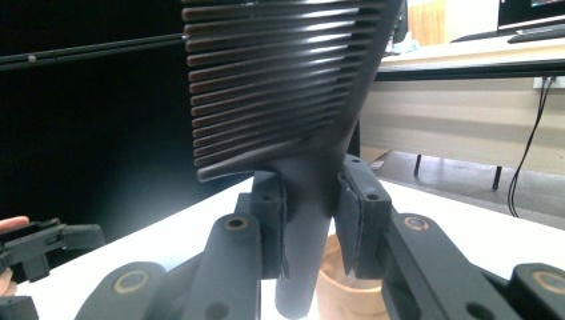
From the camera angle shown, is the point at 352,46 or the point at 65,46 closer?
the point at 352,46

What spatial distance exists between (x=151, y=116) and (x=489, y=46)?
142.5 centimetres

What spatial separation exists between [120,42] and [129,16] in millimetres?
103

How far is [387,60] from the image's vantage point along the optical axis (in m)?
1.438

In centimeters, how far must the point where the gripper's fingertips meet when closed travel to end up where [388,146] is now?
166.2

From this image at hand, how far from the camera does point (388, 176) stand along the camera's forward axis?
1842 mm

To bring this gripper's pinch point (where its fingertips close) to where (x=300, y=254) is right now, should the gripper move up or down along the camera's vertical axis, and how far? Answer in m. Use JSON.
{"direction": "down", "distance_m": 0.028}

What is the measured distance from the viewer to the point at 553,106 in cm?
105.0

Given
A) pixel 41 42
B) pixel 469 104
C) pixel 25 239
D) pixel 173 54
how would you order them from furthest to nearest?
pixel 469 104 > pixel 173 54 > pixel 41 42 > pixel 25 239

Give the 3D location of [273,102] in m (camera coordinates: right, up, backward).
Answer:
(-0.002, 0.015, -0.074)

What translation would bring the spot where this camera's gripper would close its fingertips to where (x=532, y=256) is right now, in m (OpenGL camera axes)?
(0.265, -0.100, -0.202)

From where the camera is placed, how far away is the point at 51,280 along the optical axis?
1.335 ft

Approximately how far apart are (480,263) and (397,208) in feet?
0.484

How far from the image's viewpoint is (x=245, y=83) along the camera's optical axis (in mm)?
71

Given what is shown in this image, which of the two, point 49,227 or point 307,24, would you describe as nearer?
point 307,24

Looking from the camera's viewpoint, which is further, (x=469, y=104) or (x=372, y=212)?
(x=469, y=104)

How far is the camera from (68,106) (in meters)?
0.987

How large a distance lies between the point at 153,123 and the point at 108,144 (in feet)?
0.578

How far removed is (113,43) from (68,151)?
419 mm

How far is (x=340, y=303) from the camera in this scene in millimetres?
210

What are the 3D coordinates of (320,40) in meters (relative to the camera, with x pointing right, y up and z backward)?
(0.009, 0.028, -0.069)

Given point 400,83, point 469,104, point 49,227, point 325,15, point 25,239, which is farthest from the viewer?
point 400,83

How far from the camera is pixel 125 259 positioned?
0.419 meters

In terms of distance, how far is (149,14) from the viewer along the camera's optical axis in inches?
43.54

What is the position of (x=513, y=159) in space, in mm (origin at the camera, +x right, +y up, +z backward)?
(974, -1, -1207)

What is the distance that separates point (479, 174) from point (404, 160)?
0.449 metres

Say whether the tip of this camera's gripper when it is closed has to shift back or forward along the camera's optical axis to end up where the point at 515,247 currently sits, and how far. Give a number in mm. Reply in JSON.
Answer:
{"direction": "forward", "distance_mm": 218}
